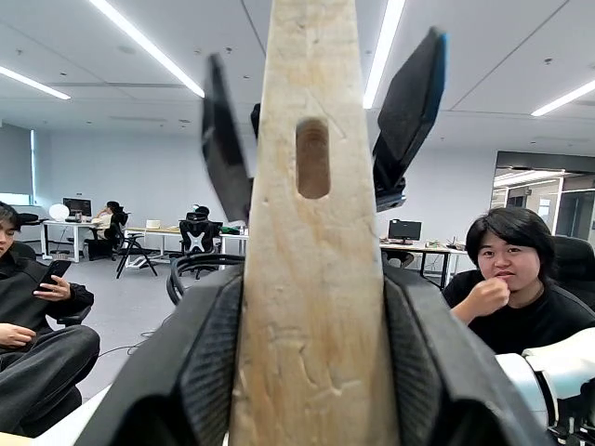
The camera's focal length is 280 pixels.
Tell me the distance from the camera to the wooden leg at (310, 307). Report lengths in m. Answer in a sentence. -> The z-distance from the camera to the wooden leg at (310, 307) is 0.077 m.
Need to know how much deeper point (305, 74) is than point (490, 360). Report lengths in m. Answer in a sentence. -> Depth-wise, point (305, 74) exceeds point (490, 360) by 0.042 m.
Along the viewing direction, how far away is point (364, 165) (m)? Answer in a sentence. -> Looking through the camera, point (364, 165) is about 0.087 m away.
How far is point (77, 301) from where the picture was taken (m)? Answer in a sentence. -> The z-distance from the camera to point (77, 301) is 1.152 m.
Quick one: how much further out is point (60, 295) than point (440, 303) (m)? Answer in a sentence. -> The range offset of point (60, 295) beyond point (440, 303) is 1.023 m.
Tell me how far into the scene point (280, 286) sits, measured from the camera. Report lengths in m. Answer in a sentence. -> The camera sees point (280, 286) at a depth of 0.078 m.
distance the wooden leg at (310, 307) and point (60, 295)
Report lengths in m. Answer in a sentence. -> The real-world distance between the wooden leg at (310, 307) and point (60, 295) is approximately 1.402 m.
